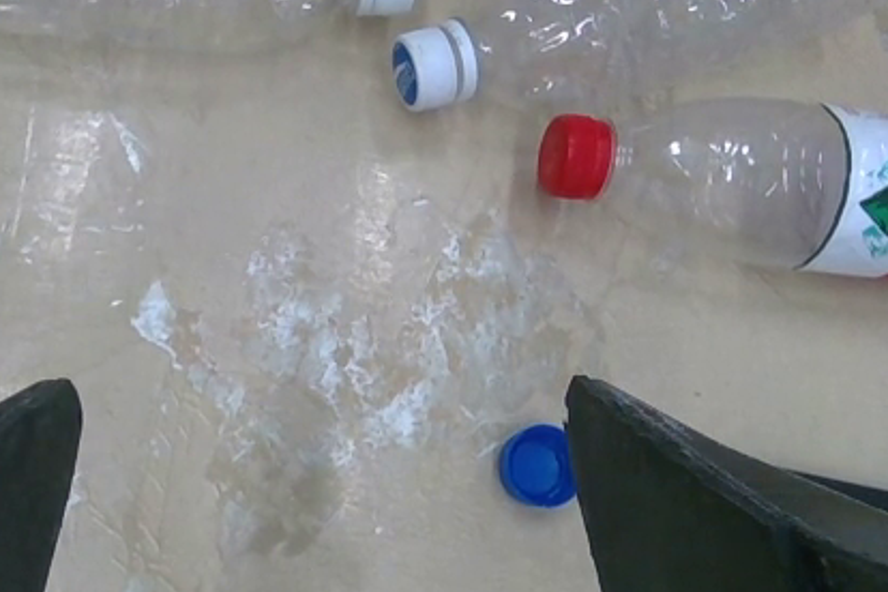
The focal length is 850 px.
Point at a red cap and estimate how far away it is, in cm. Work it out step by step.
Position in the image: (575, 157)
Opposite edges: (572, 197), (580, 114)
Size in pixels = sqrt((580 - 572)**2 + (197 - 114)**2) = 83 px
True size ~ 3.1 cm
Distance from the camera = focal length * true size / size in pixels = 850 * 3.1 / 83 = 31.7 cm
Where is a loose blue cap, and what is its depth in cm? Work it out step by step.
Position in the image: (539, 466)
Opposite edges: (528, 427), (542, 508)
Size in pixels = sqrt((542 - 528)**2 + (508 - 427)**2) = 82 px
True size ~ 3.0 cm
Distance from the camera = focal length * true size / size in pixels = 850 * 3.0 / 82 = 31.1 cm
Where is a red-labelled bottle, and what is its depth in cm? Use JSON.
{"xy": [826, 200], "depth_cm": 30.5}
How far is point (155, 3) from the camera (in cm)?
32.0
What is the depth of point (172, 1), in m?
0.320
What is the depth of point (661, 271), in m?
0.351
